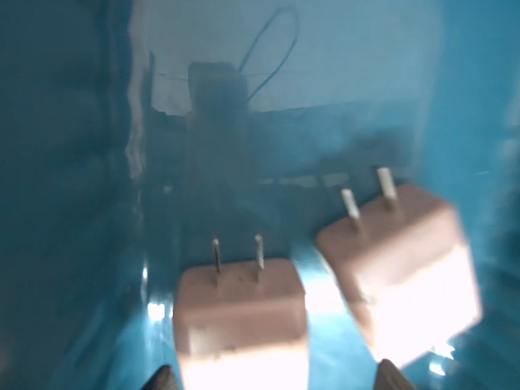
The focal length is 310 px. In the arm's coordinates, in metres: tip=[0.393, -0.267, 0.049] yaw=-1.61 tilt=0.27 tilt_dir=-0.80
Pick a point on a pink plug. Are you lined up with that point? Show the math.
Pink plug: pixel (241, 323)
Where the gripper would land: (276, 374)
Gap right in the picture ≈ -0.010 m
Gap up in the picture ≈ 0.017 m
Picture right, in the arm's axes = (cos(yaw), sin(yaw)) = (cos(-1.61), sin(-1.61)) = (-0.039, -0.999)
Picture up, in the arm's axes = (-sin(yaw), cos(yaw)) = (0.999, -0.039)
Move = gap right × picture right + gap up × picture up = -0.010 × (-0.039, -0.999) + 0.017 × (0.999, -0.039) = (0.017, 0.009) m
Target = tip + move = (0.393, -0.267) + (0.017, 0.009) = (0.410, -0.258) m
Length of the move = √(0.017² + 0.009²) = 0.019 m
Lined up (within 0.02 m)? 0.019 < 0.02, so yes
